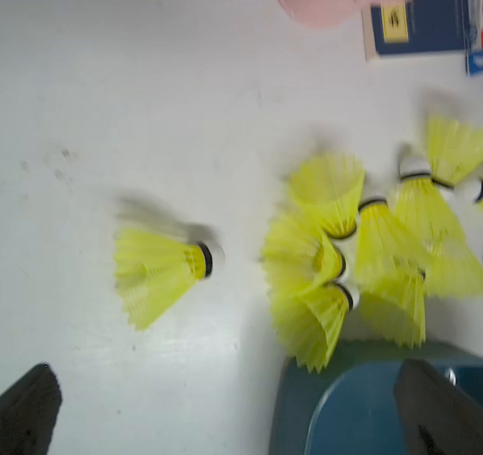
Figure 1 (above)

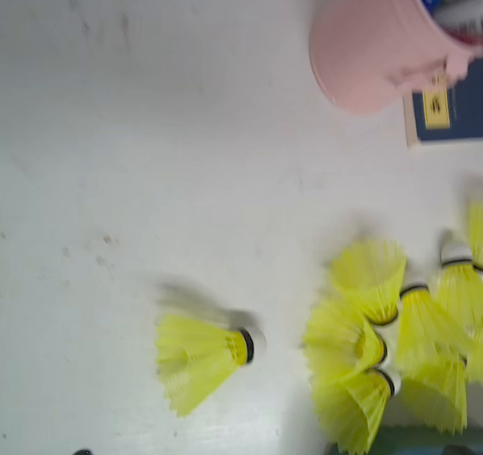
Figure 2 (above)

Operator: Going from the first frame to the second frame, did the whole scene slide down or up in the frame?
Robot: Down.
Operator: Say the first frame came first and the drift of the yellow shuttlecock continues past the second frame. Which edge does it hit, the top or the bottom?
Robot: The bottom.
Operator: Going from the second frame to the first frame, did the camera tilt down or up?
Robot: Down.
